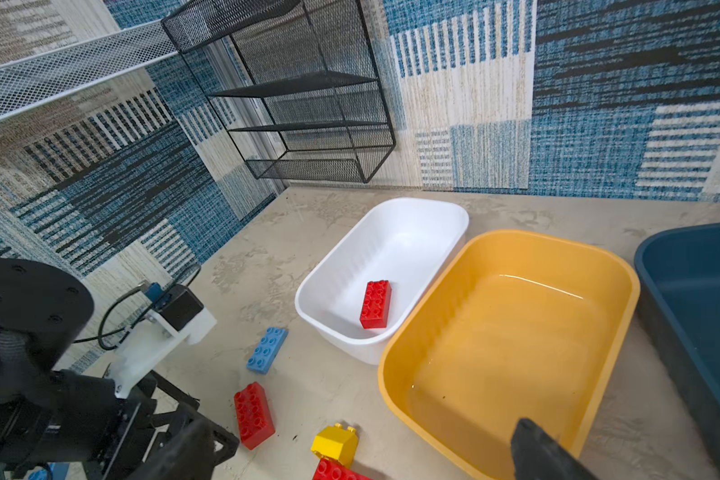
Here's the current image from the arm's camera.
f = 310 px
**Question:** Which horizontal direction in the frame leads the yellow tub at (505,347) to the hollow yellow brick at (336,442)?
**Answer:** Left

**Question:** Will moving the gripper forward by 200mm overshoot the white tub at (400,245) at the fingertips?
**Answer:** No

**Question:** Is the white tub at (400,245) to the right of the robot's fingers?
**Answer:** Yes

